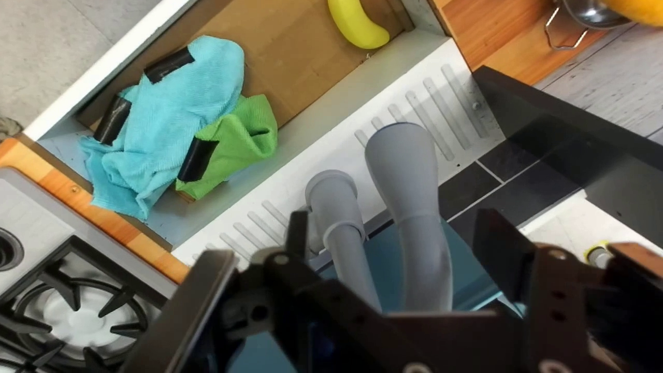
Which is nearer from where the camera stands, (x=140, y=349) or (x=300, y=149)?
(x=140, y=349)

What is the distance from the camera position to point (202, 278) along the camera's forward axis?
107 mm

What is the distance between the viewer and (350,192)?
1.145 ft

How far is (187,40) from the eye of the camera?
0.366 metres

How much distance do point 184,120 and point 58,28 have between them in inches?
24.75

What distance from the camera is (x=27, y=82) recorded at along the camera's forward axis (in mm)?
791

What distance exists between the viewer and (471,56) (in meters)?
0.318

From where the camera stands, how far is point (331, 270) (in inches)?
12.75

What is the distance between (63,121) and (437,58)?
1.144 feet

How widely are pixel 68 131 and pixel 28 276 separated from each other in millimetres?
137

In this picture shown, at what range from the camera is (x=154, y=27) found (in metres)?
0.292

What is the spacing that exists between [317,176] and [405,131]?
7.45 inches

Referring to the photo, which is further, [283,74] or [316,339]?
[283,74]

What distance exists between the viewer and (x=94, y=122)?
15.24 inches

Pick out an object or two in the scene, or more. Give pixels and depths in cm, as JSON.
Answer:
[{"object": "nozzle", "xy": [406, 170], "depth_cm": 16.8}]

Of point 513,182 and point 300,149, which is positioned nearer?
point 513,182

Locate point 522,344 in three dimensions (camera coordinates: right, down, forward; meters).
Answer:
(0.039, 0.032, 0.077)

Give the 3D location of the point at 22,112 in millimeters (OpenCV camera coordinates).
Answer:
(-662, -159, 817)
